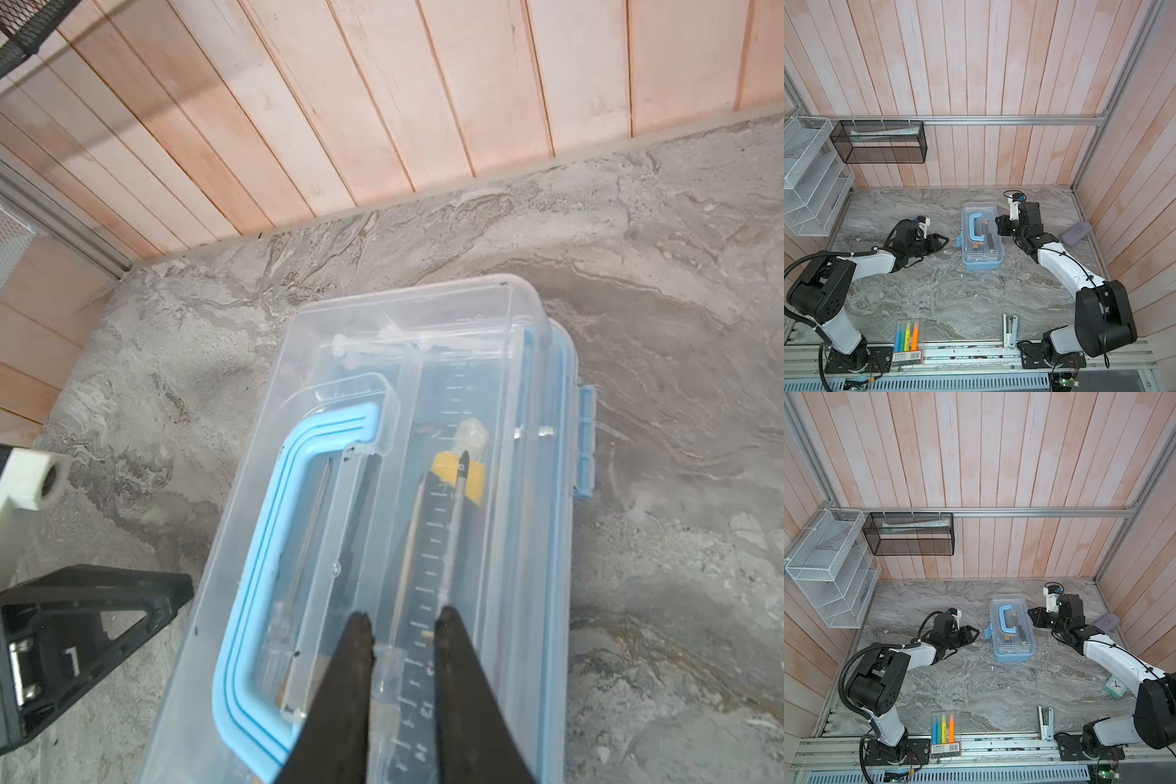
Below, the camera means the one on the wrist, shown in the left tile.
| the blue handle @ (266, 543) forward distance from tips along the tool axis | 81mm. |
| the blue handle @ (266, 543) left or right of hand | Left. |
